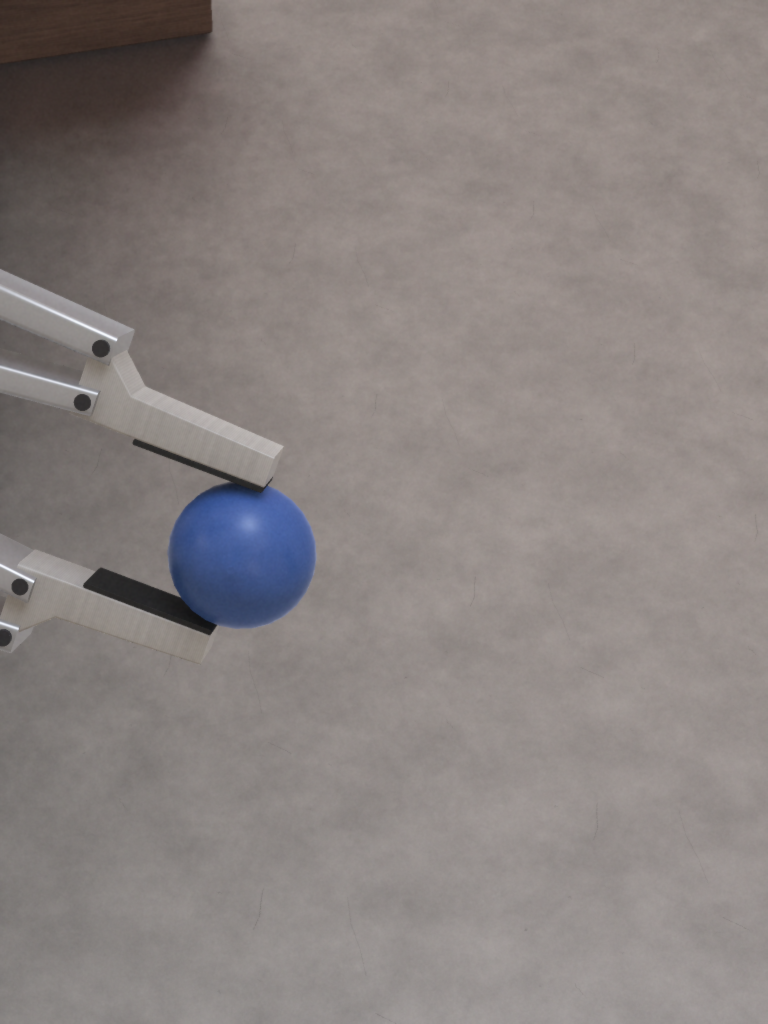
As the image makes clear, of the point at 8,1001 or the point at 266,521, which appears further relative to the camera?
the point at 8,1001

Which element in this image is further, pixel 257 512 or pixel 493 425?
pixel 493 425

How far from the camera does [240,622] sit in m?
0.546

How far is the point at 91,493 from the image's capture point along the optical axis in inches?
74.26

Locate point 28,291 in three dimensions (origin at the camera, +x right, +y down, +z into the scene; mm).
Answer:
(-93, -58, 543)

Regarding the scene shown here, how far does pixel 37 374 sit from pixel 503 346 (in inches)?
60.75

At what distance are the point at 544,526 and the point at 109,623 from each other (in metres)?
1.327

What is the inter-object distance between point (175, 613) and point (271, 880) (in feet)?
3.395

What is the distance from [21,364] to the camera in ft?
1.791

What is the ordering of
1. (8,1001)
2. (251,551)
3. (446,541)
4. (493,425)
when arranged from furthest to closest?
(493,425)
(446,541)
(8,1001)
(251,551)

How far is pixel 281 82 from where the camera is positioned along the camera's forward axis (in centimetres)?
244.7

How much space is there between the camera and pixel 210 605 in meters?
0.542

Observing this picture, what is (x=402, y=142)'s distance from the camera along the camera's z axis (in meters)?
2.349

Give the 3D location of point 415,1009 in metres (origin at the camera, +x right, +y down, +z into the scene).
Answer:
(0.022, 0.354, 1.471)

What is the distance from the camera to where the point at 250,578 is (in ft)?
1.759

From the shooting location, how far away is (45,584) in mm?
551

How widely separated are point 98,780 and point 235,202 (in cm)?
83.3

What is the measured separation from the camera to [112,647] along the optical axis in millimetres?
1739

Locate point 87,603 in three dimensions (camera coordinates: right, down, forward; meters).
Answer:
(-0.079, 0.024, 0.551)

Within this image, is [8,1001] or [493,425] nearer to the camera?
[8,1001]

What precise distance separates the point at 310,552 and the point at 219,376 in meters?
1.485

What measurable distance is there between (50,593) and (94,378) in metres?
0.059

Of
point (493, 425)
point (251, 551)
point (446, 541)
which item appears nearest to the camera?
point (251, 551)
